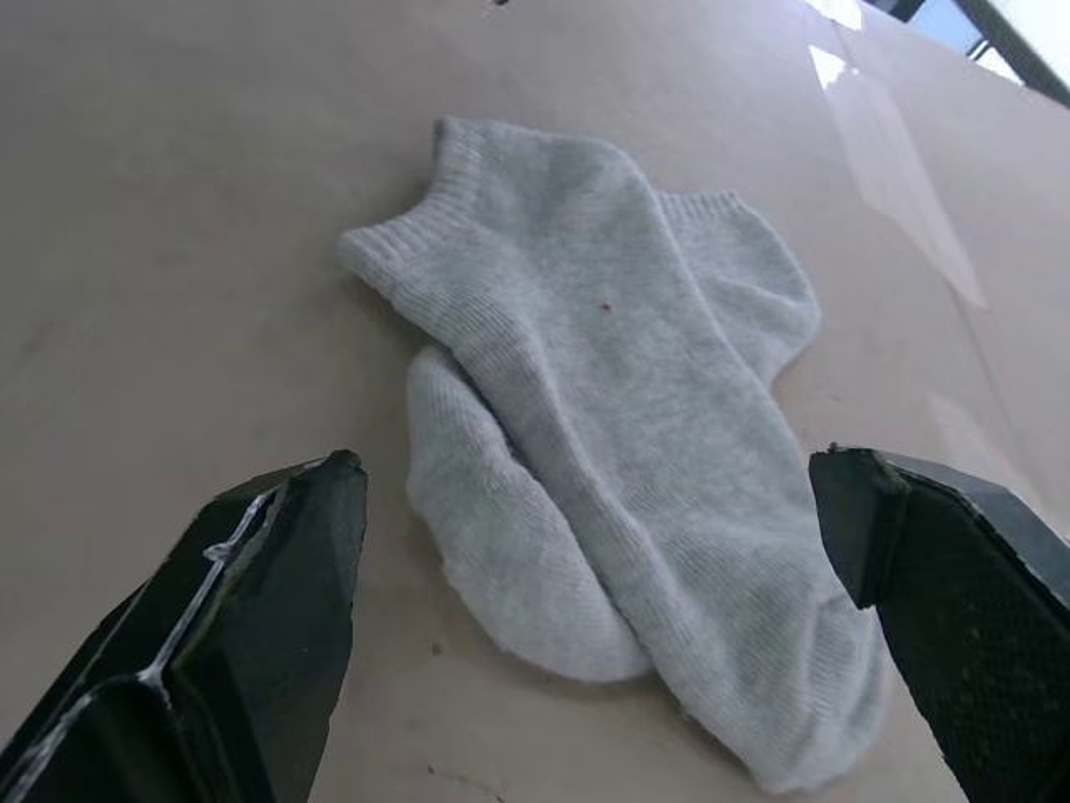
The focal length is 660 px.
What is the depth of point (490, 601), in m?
0.117
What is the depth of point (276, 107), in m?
0.168
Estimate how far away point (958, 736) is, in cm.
7.1
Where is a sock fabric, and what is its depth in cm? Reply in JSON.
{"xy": [611, 489], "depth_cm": 14.1}
